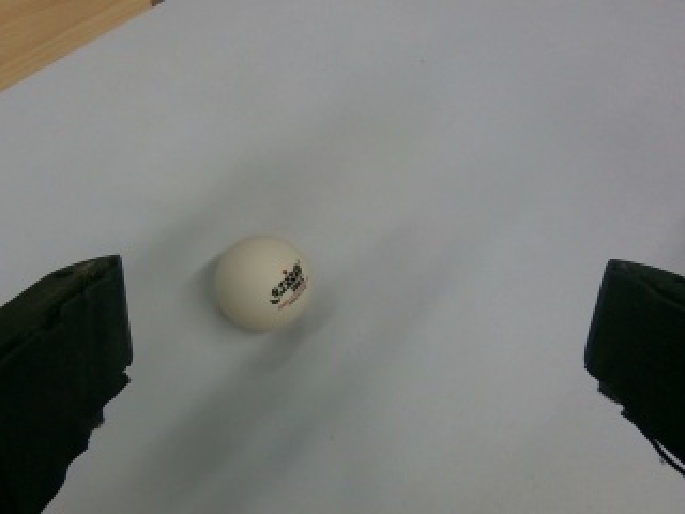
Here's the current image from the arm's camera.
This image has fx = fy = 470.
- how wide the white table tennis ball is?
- 3.7 cm
